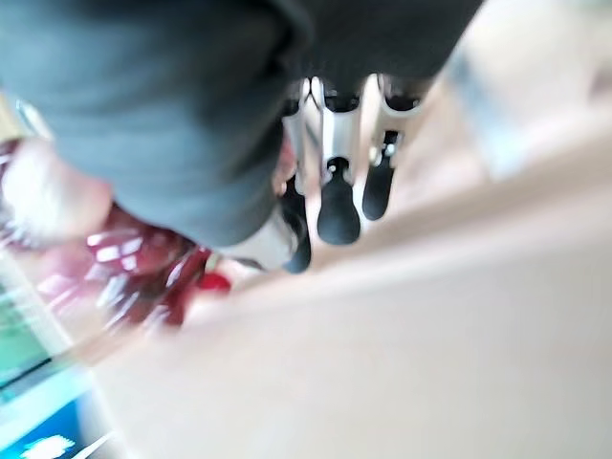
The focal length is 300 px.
(1) depth of the surface at [291, 404]
Solution: 16 centimetres
(2) depth of the surface at [53, 163]
Solution: 10 centimetres
(3) depth of the surface at [419, 373]
Solution: 14 centimetres
(4) depth of the surface at [382, 402]
Solution: 14 centimetres
(5) depth of the surface at [380, 121]
Solution: 12 centimetres
(6) depth of the surface at [514, 227]
Solution: 16 centimetres
